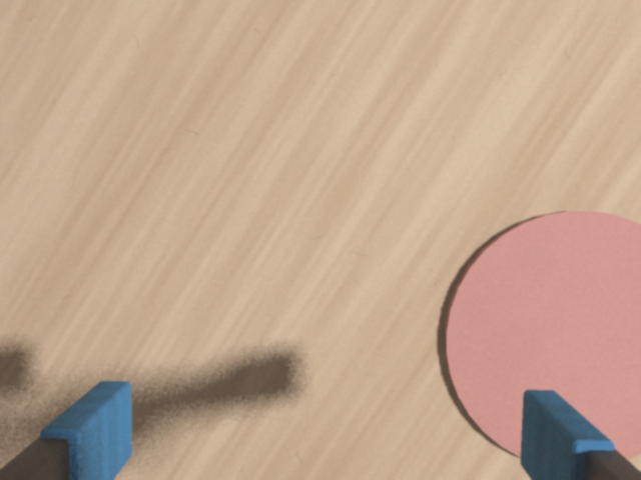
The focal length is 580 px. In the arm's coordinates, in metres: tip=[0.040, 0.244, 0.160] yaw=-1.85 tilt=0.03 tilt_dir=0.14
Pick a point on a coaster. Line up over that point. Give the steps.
Coaster: pixel (552, 325)
Spot straight below the gripper: (329, 336)
Offset right in the image ≈ 0.078 m
Offset up in the image ≈ 0.007 m
Image right, in the arm's axes = (cos(yaw), sin(yaw)) = (cos(-1.85), sin(-1.85)) = (-0.276, -0.961)
Image up, in the arm's axes = (-sin(yaw), cos(yaw)) = (0.961, -0.276)
Move = offset right × image right + offset up × image up = 0.078 × (-0.276, -0.961) + 0.007 × (0.961, -0.276) = (-0.015, -0.077) m
Goal = tip + move = (0.040, 0.244) + (-0.015, -0.077) = (0.025, 0.167) m
Length of the move = √((-0.015)² + (-0.077)²) = 0.078 m
Lined up before moving (within 0.02 m)? 0.078 ≥ 0.02, so no
